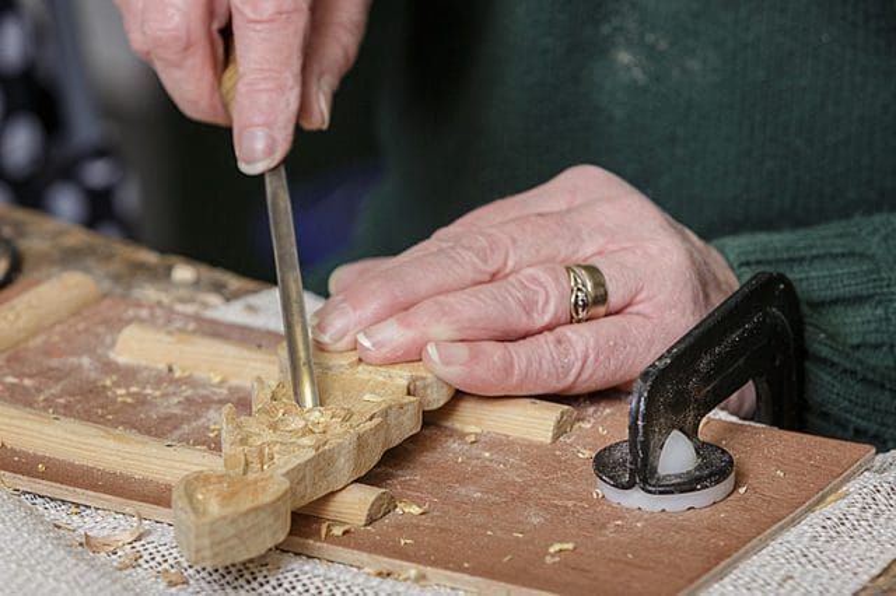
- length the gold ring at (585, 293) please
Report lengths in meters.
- Around 0.021m.
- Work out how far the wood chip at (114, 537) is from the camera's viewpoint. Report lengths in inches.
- Around 26.3in.
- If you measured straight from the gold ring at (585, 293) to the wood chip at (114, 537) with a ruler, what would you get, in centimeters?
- Around 21.3cm.
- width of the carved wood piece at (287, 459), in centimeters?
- Around 4.1cm.
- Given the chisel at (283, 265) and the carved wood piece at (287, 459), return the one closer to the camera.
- The carved wood piece.
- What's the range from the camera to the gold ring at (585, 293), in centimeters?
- Around 77.9cm.
